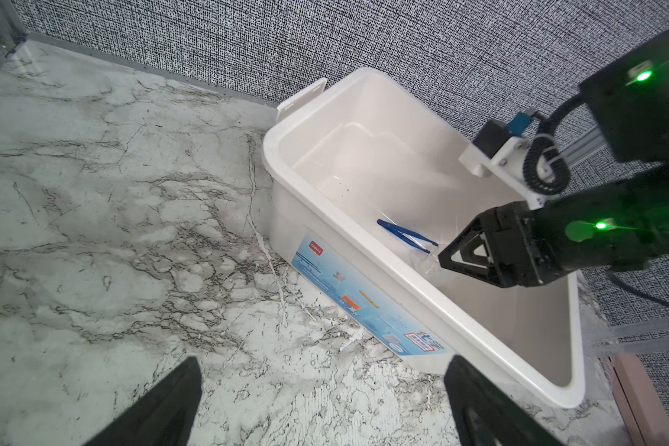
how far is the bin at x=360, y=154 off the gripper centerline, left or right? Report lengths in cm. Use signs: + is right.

+6.6

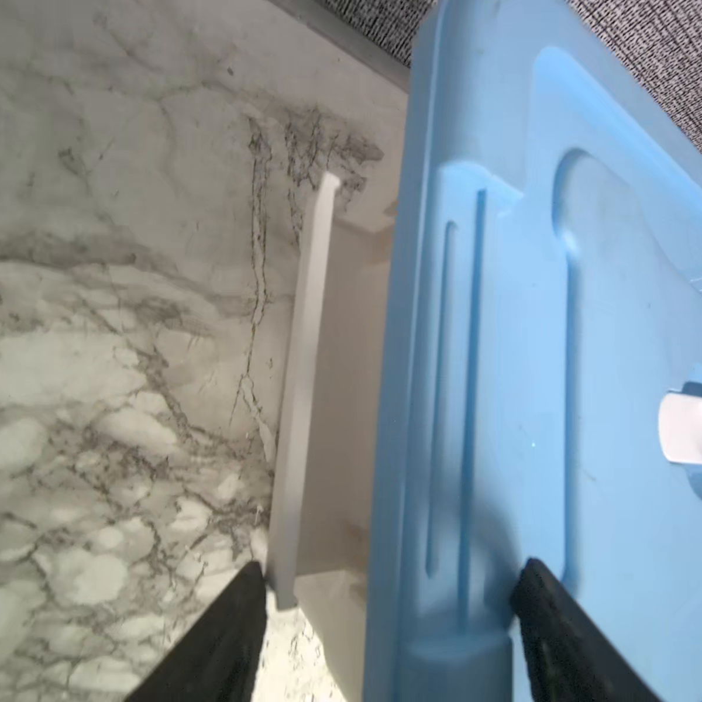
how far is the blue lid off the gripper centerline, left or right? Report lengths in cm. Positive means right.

+6.9

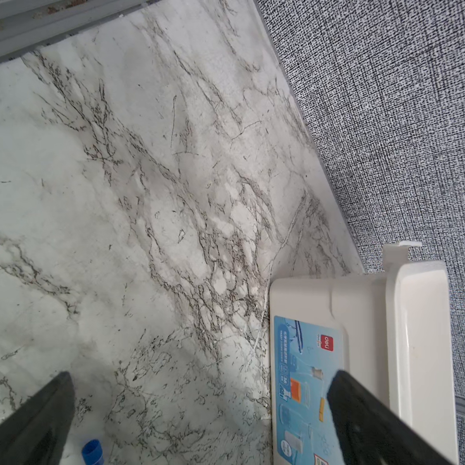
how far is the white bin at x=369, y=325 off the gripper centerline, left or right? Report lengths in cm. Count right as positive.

+17.7

